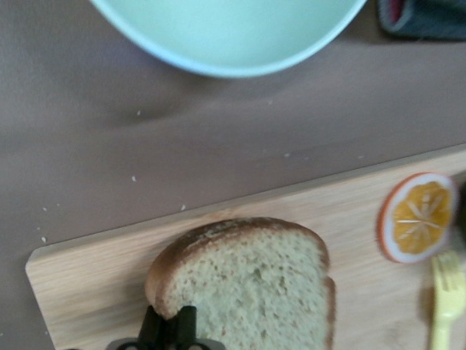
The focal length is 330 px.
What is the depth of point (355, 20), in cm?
17.7
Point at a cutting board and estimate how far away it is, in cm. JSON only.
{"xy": [85, 279], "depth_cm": 16.3}
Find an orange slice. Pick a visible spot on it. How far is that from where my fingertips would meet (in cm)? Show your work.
Where the fingertips would meet: pixel (173, 326), depth ≈ 16.4 cm
Orange slice: pixel (419, 209), depth ≈ 19.8 cm
Ahead = object depth − fingertip depth = 19.8 − 16.4 = 3.4 cm
Right of the fingertips ≈ 14.7 cm
Down from the fingertips ≈ -5.8 cm
Total distance = √(ahead² + right² + down²) = √(3.4² + 14.7² + (-5.8)²) = 16.2 cm
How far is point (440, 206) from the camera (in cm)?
20.1
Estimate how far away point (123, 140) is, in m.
0.163
